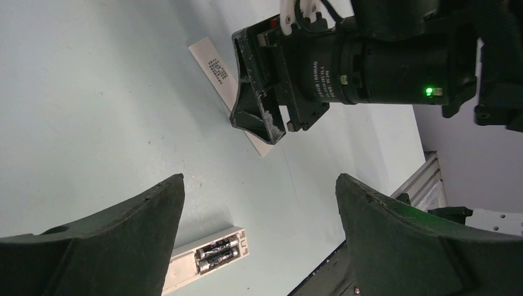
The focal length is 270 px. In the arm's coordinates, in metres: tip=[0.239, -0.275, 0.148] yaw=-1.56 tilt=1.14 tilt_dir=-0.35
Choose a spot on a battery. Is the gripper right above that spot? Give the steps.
Battery: pixel (227, 243)
Going straight down, the gripper lands at: (173, 185)
Gap right in the picture ≈ 0.051 m
Gap up in the picture ≈ -0.059 m
Picture right, in the arm's axes = (cos(yaw), sin(yaw)) = (cos(-1.56), sin(-1.56)) = (0.011, -1.000)
Picture up, in the arm's axes = (-sin(yaw), cos(yaw)) = (1.000, 0.011)
Move = gap right × picture right + gap up × picture up = 0.051 × (0.011, -1.000) + (-0.059) × (1.000, 0.011) = (-0.058, -0.052) m
Goal = tip + move = (0.239, -0.275) + (-0.058, -0.052) = (0.181, -0.327) m
Length of the move = √((-0.058)² + (-0.052)²) = 0.078 m
Lined up (within 0.02 m)? 0.078 ≥ 0.02, so no
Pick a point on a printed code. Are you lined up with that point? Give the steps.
Printed code: pixel (218, 71)
Going straight down, the gripper lands at: (173, 185)
Gap right in the picture ≈ 0.045 m
Gap up in the picture ≈ 0.131 m
Picture right, in the arm's axes = (cos(yaw), sin(yaw)) = (cos(-1.56), sin(-1.56)) = (0.011, -1.000)
Picture up, in the arm's axes = (-sin(yaw), cos(yaw)) = (1.000, 0.011)
Move = gap right × picture right + gap up × picture up = 0.045 × (0.011, -1.000) + 0.131 × (1.000, 0.011) = (0.131, -0.044) m
Goal = tip + move = (0.239, -0.275) + (0.131, -0.044) = (0.370, -0.319) m
Length of the move = √(0.131² + (-0.044)²) = 0.138 m
Lined up (within 0.02 m)? 0.138 ≥ 0.02, so no
